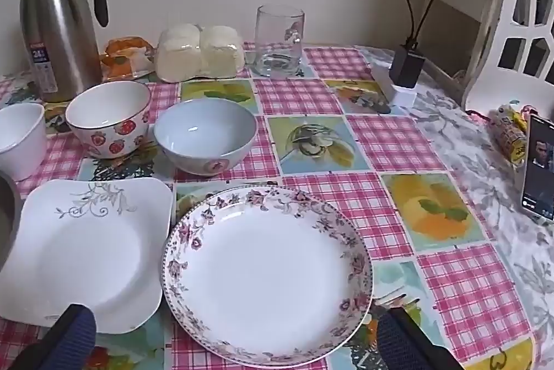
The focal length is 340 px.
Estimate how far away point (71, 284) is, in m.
0.285
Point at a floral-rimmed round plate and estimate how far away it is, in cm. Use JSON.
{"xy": [265, 276], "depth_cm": 29.8}
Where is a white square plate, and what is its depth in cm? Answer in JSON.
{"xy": [87, 243], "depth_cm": 31.6}
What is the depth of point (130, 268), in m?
0.298
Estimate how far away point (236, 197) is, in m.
0.335
